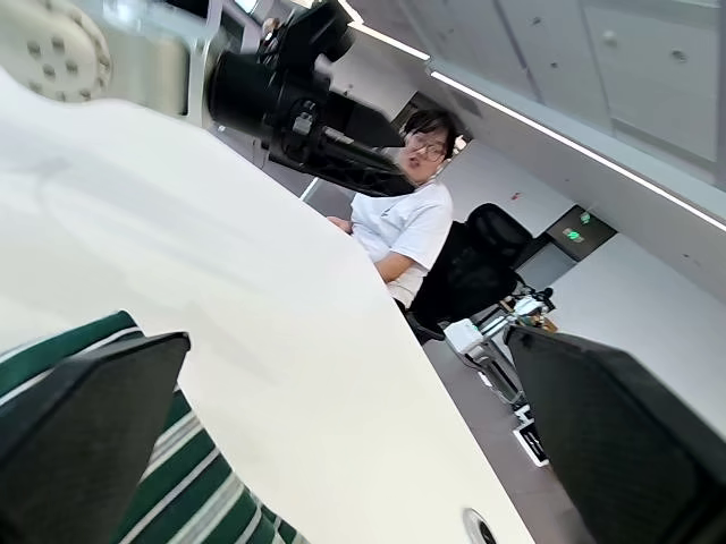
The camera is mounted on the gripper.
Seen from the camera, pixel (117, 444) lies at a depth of 6.8 centimeters.
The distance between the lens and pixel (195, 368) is 26.7 centimeters.
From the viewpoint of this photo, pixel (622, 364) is 6.4 centimeters away.
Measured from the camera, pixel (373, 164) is 25.4 centimeters away.
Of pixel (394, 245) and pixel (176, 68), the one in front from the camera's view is pixel (176, 68).
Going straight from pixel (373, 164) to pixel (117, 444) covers 23.3 centimeters.
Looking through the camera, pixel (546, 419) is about 8.1 centimeters away.
